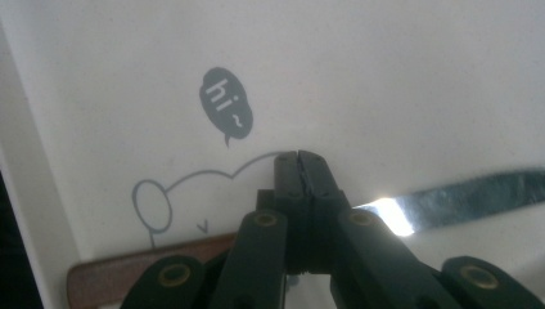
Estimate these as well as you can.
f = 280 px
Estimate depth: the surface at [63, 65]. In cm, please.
Estimated at 12.3cm.
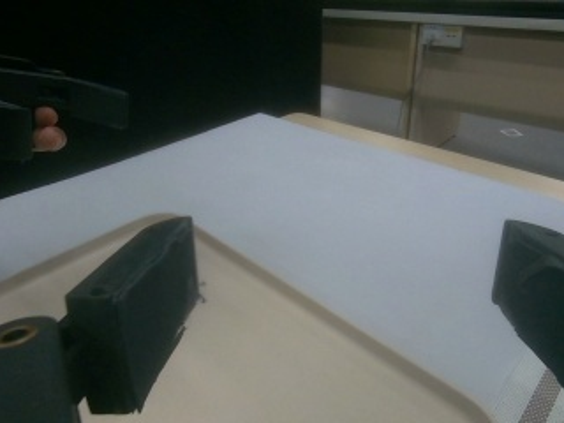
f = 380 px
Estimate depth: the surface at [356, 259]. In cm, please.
Estimated at 35.0cm.
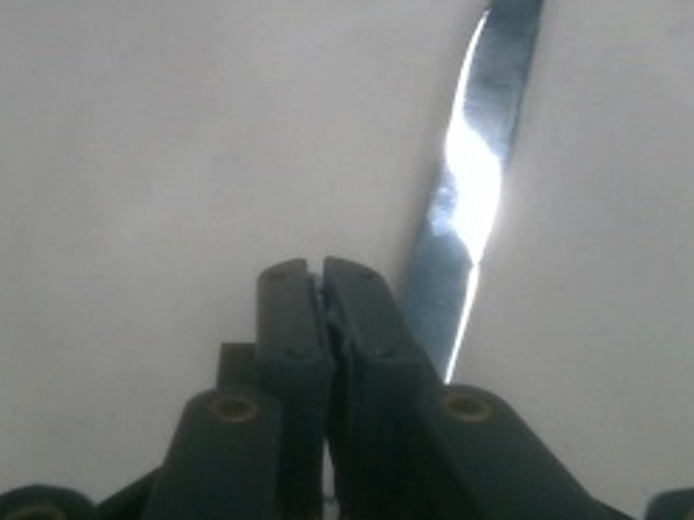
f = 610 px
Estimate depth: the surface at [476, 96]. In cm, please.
Estimated at 14.7cm.
